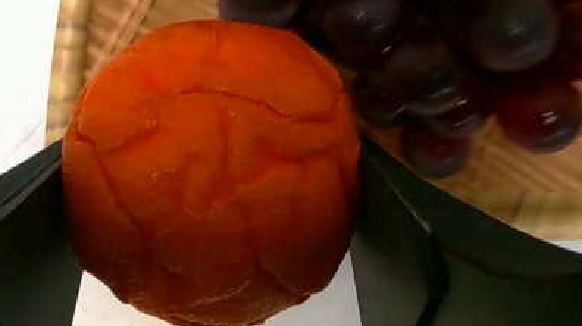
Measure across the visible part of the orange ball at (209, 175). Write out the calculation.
Real size ≈ 5.7 cm
Edge pixels: (63, 175), (357, 175)
Size in the image = 357 - 63 = 294 px
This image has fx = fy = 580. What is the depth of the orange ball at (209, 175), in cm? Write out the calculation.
Distance from the camera = focal length * real size / size in the image = 580 * 5.7 / 294 = 11.2 cm
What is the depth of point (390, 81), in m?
0.137
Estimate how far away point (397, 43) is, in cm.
13.5
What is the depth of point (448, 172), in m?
0.162
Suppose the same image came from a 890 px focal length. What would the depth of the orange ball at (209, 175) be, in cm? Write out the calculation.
Distance from the camera = focal length * real size / size in the image = 890 * 5.7 / 294 = 17.3 cm
